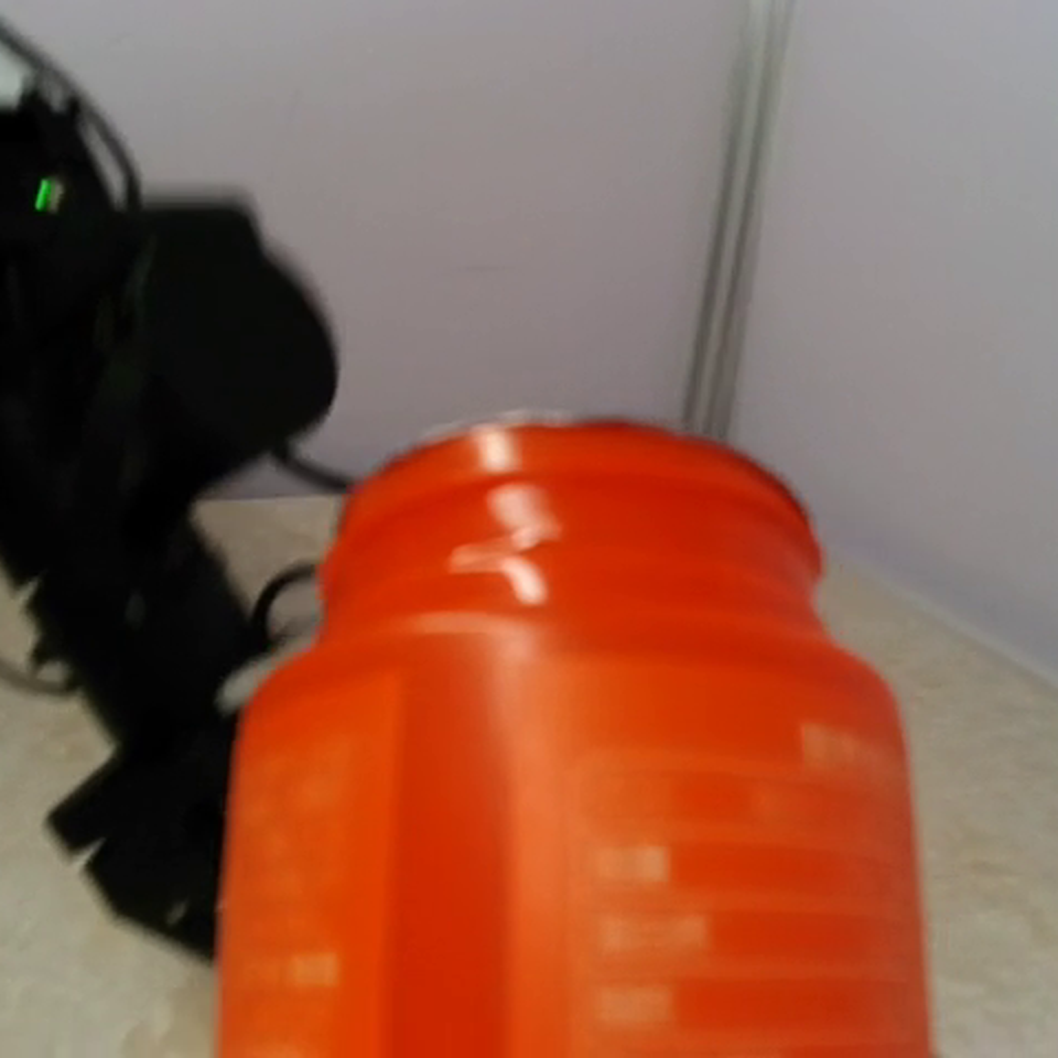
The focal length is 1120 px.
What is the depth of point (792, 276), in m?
0.97
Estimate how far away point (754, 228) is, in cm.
100.2
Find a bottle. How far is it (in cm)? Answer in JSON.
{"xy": [569, 803], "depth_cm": 5.9}
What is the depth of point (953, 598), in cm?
83.0
